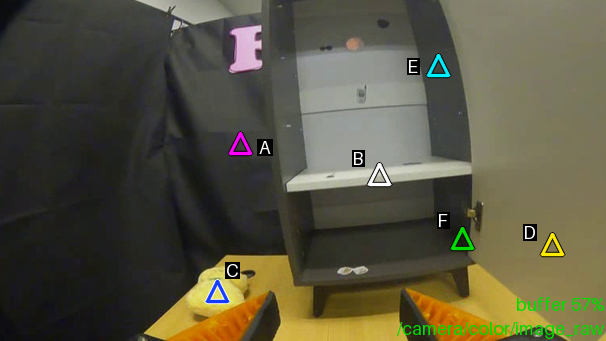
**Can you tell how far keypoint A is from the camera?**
About 38.2 inches

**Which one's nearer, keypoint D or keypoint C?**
Keypoint D

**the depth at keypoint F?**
About 17.2 inches

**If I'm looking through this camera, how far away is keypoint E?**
About 19.1 inches

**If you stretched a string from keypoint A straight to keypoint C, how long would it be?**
About 25.4 inches

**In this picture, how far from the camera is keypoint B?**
About 16.7 inches

